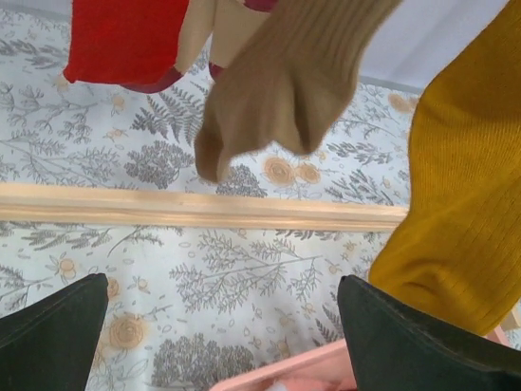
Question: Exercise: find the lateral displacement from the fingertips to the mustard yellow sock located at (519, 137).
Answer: 12.1 cm right

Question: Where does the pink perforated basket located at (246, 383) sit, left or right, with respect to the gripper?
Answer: right

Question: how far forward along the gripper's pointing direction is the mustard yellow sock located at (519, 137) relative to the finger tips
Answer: roughly 5.5 cm

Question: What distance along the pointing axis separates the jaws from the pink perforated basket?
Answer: roughly 1.6 cm

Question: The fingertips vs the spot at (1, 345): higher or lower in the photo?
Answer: higher

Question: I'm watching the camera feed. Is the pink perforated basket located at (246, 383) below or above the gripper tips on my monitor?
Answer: below

